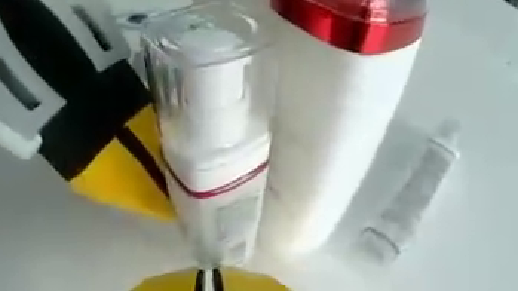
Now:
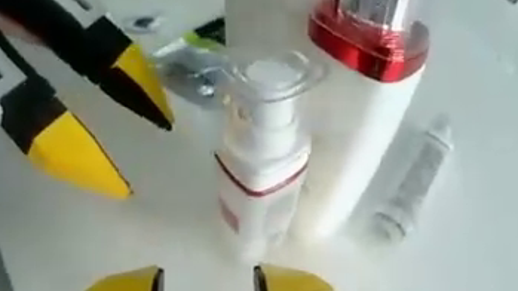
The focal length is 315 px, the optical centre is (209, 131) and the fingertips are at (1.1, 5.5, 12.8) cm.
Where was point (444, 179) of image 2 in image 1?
[447, 190]
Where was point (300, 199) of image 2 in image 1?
[267, 206]
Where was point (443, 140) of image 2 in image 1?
[448, 147]
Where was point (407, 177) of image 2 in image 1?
[405, 188]
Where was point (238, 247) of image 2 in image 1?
[189, 258]
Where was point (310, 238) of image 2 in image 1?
[288, 254]
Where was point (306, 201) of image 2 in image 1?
[277, 209]
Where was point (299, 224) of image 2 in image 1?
[271, 238]
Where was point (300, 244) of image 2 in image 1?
[276, 261]
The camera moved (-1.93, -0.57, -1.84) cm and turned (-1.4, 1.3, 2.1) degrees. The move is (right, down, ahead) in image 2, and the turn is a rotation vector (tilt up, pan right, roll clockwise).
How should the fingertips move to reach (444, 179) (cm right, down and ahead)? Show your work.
In image 1: (447, 190)
Lens distortion: too large to triangulate
Estimated depth ≈ 19.0 cm
Right of the camera ≈ 18.0 cm
Down from the camera ≈ 3.7 cm
Offset = (right, down, depth) - fingertips = (18.0, 3.7, 19.0) - (1.1, 5.5, 12.8) = (16.9, -1.8, 6.2) cm
Between the fingers? no
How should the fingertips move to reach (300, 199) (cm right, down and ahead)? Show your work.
In image 1: (267, 206)
Lens distortion: too large to triangulate
Estimated depth ≈ 14.7 cm
Right of the camera ≈ 4.5 cm
Down from the camera ≈ 3.3 cm
Offset = (right, down, depth) - fingertips = (4.5, 3.3, 14.7) - (1.1, 5.5, 12.8) = (3.4, -2.2, 1.9) cm
Between the fingers? no
